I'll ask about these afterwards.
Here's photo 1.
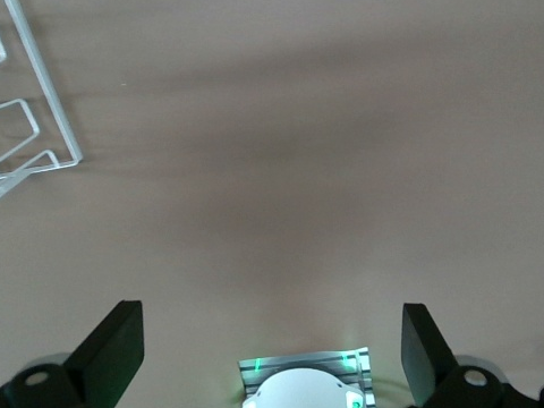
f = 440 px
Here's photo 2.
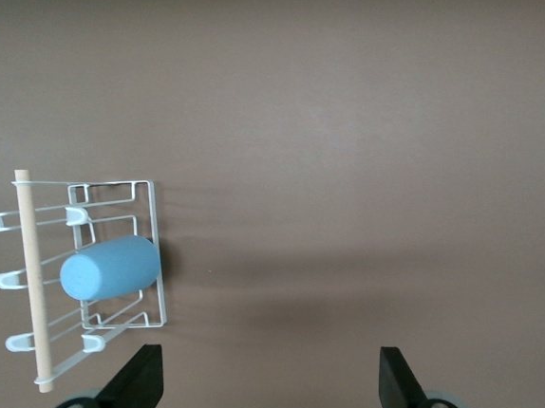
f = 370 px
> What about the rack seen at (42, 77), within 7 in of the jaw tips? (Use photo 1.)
No
